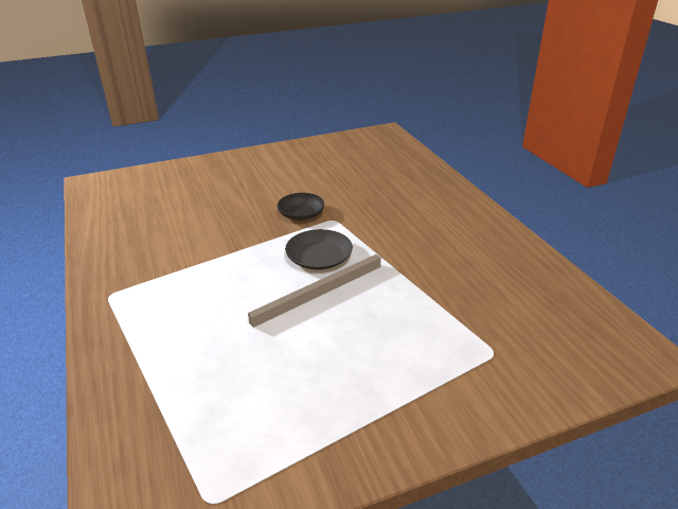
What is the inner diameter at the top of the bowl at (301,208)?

roughly 3 in

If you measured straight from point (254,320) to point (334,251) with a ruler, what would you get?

roughly 8 in

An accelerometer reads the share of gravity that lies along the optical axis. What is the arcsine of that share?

roughly 35 degrees

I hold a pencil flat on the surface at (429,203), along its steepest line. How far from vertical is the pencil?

roughly 90 degrees

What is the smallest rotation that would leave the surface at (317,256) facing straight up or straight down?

roughly 0 degrees

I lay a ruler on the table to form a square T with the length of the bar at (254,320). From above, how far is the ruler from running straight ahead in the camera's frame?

roughly 37 degrees

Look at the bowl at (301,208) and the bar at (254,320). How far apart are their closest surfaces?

roughly 6 in

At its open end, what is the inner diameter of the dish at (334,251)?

roughly 4 in

